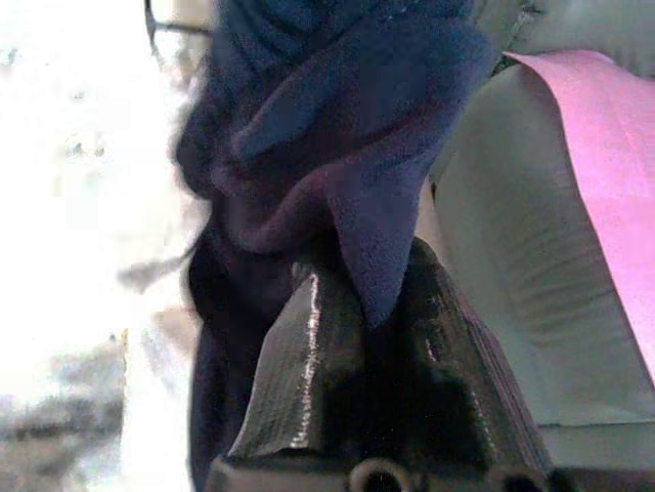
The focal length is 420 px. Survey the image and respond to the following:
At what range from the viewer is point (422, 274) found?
0.216 feet

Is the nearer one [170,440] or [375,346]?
[375,346]

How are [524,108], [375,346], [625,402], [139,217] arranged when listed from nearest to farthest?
1. [375,346]
2. [625,402]
3. [524,108]
4. [139,217]

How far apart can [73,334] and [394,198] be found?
30.26 inches

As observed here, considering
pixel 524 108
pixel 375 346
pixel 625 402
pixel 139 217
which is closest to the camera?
pixel 375 346

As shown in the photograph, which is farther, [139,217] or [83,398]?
[139,217]

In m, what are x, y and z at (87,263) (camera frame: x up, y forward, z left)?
(-0.042, 0.745, 0.427)

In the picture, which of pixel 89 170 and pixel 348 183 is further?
pixel 89 170

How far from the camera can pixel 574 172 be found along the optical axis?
1.765ft

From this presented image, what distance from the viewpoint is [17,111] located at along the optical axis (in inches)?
33.62

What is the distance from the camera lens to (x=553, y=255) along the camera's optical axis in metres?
0.54

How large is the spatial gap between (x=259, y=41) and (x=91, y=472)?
28.39 inches

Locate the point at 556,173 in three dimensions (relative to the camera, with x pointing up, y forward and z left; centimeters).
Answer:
(8.6, 53.5, -29.6)

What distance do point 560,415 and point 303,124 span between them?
2.021ft

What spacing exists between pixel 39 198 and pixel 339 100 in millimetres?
883

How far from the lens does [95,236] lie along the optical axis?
30.39 inches

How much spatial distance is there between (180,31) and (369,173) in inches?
47.38

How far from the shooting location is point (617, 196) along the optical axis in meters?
0.55

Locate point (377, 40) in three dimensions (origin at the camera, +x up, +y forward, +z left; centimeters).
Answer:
(3.7, 7.7, -0.9)

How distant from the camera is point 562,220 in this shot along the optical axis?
0.52 m

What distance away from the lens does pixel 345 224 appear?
6.6cm

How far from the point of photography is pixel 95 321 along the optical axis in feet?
2.31

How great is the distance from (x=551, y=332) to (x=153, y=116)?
87.8 centimetres
